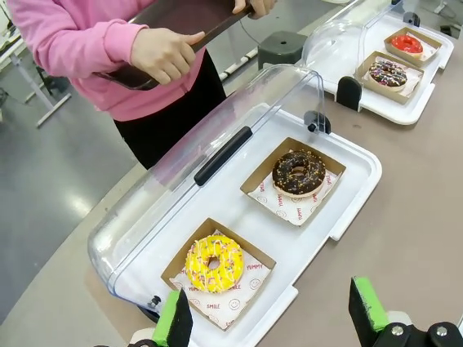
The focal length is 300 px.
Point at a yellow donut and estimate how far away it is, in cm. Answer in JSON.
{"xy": [218, 279], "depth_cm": 43.5}
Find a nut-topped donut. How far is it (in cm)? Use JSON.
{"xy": [298, 171], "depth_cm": 53.1}
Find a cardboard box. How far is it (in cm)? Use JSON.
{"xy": [420, 63], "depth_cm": 62.4}
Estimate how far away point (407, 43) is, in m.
0.655
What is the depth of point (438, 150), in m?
0.526
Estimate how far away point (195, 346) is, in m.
0.402
